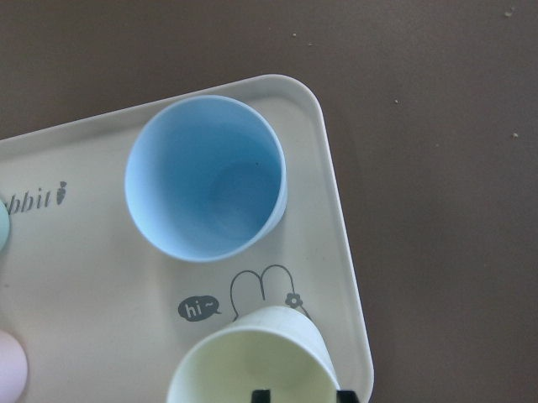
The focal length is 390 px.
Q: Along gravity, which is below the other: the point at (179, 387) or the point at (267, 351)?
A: the point at (267, 351)
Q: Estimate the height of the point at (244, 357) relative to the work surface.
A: roughly 0.02 meters
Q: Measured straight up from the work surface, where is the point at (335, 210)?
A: roughly 0.00 meters
